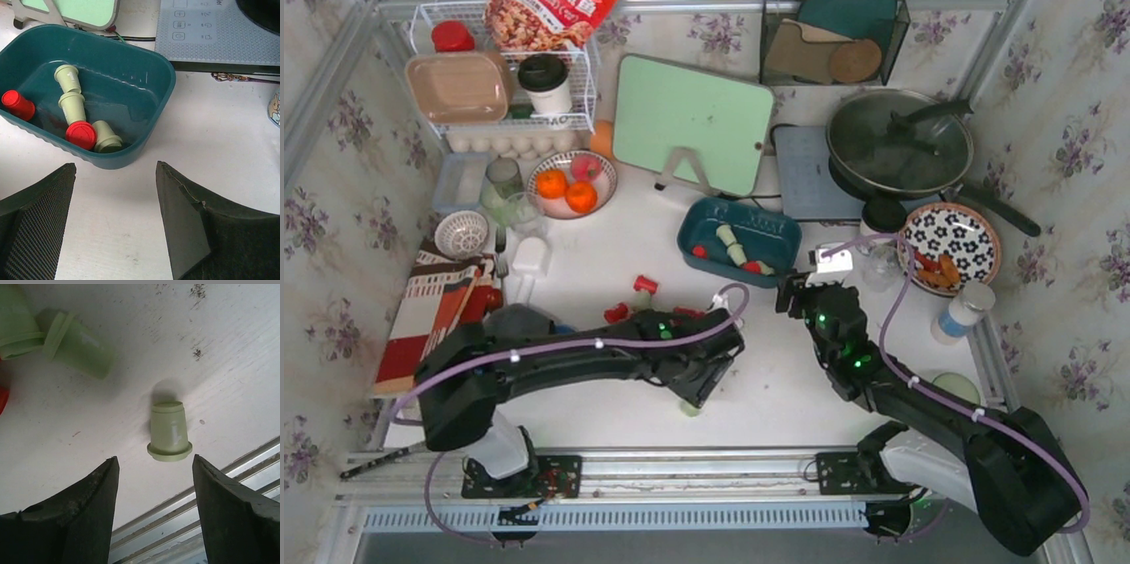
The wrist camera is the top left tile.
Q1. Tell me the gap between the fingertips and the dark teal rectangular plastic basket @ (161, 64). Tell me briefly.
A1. Estimated at 7.5 in.

